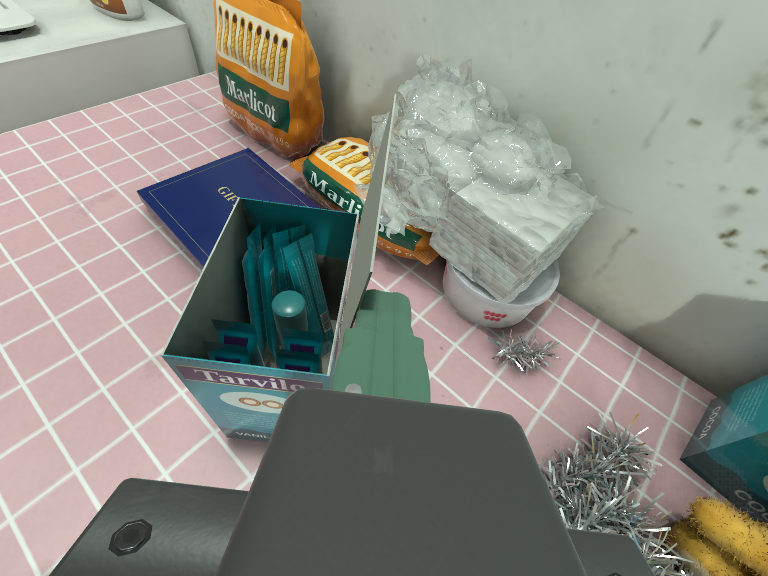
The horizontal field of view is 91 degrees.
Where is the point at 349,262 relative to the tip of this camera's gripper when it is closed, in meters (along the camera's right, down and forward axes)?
(-0.023, -0.026, 0.079)

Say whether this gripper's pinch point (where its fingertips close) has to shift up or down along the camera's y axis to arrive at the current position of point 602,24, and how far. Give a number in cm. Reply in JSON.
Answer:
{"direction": "up", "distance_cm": 21.1}

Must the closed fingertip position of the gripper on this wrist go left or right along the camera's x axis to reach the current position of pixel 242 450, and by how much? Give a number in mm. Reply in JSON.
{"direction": "left", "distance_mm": 118}

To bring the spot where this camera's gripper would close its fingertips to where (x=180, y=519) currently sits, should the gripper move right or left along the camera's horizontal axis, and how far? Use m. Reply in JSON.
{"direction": "left", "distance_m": 0.028}

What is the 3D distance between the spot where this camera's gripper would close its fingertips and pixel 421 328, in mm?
240

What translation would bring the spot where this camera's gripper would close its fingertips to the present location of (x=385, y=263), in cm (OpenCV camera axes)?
(0.2, -3.8, 28.4)

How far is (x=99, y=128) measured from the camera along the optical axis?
1.806 feet

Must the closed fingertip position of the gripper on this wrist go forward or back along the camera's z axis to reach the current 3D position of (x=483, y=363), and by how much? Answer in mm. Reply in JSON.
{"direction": "forward", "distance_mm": 217}

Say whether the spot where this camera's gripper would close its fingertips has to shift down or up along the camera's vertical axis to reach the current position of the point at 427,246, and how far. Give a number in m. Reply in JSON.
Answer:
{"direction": "up", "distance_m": 0.056}

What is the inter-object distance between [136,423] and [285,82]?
1.333 ft

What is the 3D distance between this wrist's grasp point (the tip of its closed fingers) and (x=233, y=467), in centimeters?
22.8

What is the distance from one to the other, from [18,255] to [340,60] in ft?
1.417

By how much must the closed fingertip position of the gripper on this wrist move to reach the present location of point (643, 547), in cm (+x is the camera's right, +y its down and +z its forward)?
(18.0, 17.0, 9.2)

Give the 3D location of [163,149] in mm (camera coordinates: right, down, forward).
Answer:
(-315, -198, 537)

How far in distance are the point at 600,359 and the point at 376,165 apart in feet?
1.088

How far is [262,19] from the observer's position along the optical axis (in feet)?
1.460

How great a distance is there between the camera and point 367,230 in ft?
0.596

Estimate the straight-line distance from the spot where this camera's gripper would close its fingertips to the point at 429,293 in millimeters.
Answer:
269

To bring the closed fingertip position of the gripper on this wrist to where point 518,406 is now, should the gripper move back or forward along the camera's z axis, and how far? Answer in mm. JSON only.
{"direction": "forward", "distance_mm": 193}

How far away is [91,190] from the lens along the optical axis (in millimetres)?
474
